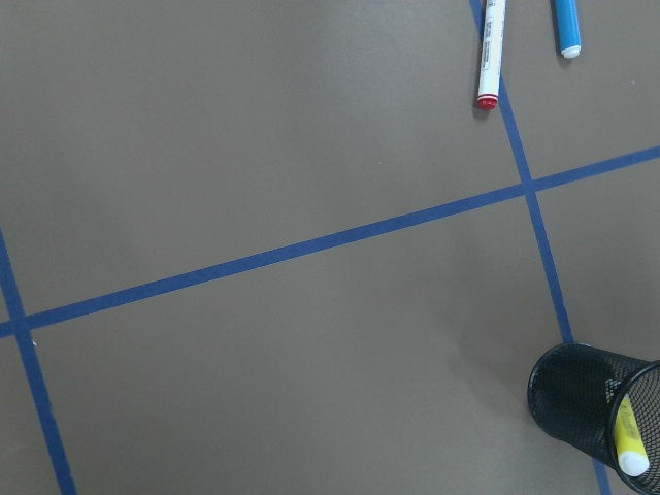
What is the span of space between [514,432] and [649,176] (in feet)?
0.83

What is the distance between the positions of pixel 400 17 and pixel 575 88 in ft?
0.54

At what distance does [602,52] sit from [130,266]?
0.43 m

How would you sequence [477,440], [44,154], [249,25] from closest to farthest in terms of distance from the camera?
[44,154], [249,25], [477,440]

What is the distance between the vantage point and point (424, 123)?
38.5 cm

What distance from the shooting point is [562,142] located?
0.41 meters

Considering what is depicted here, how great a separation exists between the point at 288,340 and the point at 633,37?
40.0cm

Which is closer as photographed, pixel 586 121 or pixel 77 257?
pixel 77 257

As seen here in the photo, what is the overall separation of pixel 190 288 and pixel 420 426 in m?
0.21

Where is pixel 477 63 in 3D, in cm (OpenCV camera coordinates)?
(12.2, -15.4, 39.5)

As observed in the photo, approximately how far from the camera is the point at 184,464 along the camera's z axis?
34.8 cm

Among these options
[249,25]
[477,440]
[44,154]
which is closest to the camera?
[44,154]

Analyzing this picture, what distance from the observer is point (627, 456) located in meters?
0.29

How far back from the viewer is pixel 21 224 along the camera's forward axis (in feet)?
1.09

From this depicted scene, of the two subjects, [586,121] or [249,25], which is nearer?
[249,25]

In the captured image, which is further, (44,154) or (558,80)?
(558,80)

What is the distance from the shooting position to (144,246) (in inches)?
13.65

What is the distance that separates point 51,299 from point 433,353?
28.6 cm

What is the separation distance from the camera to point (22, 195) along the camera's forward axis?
334 millimetres

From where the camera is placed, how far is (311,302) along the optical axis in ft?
1.20

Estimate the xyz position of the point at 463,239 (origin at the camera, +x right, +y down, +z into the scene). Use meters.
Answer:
(0.108, -0.008, 0.389)

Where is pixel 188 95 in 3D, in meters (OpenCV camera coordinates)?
(-0.105, -0.114, 0.354)

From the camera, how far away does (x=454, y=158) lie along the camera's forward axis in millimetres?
389
